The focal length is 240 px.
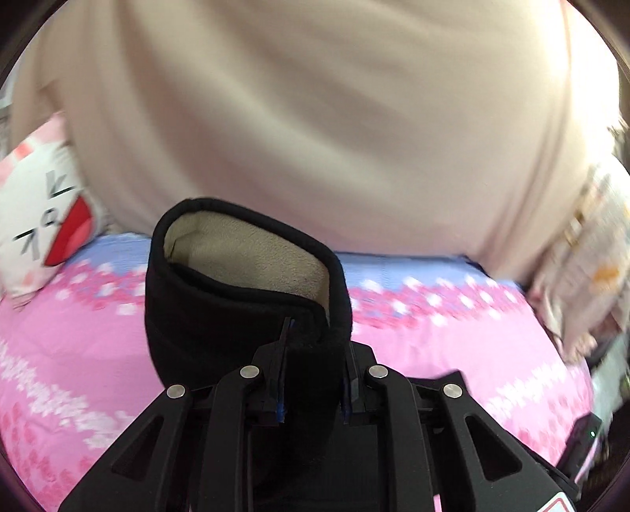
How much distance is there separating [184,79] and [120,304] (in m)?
0.38

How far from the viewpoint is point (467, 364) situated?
0.34 m

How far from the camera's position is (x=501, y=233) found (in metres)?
0.47

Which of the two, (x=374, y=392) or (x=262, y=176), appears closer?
(x=374, y=392)

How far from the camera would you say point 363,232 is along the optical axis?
1.501 ft

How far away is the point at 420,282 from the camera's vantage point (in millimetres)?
501

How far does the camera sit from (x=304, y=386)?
0.08 meters

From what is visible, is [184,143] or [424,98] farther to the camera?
[184,143]

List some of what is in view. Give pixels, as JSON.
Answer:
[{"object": "cartoon-face pillow", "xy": [39, 232]}, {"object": "black pants", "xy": [236, 315]}]

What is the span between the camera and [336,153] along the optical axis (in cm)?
32.7

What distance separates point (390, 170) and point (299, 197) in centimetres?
15.3

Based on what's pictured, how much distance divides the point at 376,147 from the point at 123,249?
570 millimetres

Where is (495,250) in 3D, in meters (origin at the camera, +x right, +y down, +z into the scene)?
(0.480, -0.037, 0.515)

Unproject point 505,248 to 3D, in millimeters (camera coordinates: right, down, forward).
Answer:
(503, -42, 499)

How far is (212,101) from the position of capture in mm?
257

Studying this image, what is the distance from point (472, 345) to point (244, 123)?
0.53 m

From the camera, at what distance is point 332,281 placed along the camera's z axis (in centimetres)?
12.8
